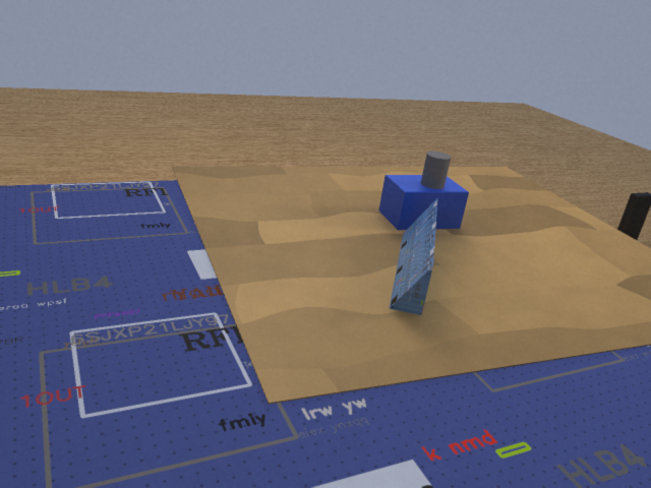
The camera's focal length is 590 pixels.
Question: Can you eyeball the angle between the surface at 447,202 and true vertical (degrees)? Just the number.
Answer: 0

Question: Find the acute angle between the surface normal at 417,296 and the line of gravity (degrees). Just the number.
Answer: 90

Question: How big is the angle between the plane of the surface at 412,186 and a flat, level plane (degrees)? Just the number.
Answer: 0

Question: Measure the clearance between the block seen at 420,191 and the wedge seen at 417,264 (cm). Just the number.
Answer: 0.7

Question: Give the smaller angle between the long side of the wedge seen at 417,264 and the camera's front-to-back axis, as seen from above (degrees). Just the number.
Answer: 8

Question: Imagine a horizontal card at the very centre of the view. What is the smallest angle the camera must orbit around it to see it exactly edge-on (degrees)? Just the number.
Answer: 26

